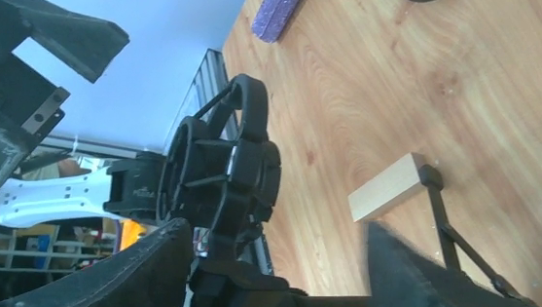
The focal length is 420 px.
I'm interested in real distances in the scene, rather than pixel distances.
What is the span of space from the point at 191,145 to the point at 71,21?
0.513 feet

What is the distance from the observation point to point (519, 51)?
0.257 m

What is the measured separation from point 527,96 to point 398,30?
0.138m

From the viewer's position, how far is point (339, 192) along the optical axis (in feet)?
1.272

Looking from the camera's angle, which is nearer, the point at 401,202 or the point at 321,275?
the point at 401,202

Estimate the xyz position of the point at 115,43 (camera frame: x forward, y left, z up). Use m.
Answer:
(0.270, 0.097, 0.068)

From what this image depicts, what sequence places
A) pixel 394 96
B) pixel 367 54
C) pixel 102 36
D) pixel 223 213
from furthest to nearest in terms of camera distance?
pixel 367 54 > pixel 394 96 > pixel 102 36 > pixel 223 213

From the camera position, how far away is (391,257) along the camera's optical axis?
10.1 cm

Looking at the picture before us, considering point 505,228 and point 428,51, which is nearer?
point 505,228

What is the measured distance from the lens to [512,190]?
0.800 ft

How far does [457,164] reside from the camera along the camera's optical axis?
0.281m

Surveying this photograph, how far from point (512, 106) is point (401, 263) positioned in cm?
20.6

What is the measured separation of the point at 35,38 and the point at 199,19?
1.494 ft

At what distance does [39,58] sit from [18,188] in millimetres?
250

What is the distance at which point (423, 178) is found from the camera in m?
0.288

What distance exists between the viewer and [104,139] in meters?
0.883

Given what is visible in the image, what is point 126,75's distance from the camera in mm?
780

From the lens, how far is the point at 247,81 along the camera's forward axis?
0.175 meters

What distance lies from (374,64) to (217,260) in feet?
0.961

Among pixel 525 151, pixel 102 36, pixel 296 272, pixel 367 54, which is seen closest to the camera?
pixel 525 151

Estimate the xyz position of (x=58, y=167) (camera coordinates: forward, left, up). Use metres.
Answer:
(0.775, 0.385, -0.026)

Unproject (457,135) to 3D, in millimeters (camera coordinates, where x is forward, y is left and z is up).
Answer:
(285, -130, 12)

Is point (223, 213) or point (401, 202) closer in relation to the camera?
point (223, 213)
